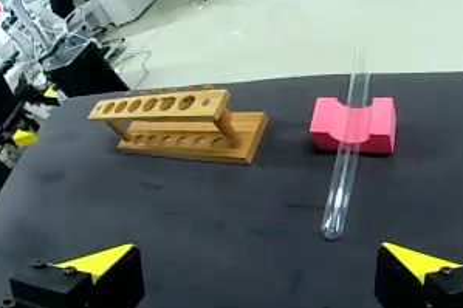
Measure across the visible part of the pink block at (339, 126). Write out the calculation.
Real size ~ 8.3 cm
Edges: (310, 126), (395, 126)
Size in the image = 395 - 310 = 85 px
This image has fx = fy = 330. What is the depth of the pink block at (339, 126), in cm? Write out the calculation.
Distance from the camera = focal length * real size / size in the image = 330 * 8.3 / 85 = 32.2 cm
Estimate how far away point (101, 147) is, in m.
0.517
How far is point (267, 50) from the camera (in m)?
1.978
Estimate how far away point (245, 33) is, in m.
2.226
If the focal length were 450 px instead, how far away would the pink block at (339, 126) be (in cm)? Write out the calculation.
Distance from the camera = focal length * real size / size in the image = 450 * 8.3 / 85 = 43.9 cm
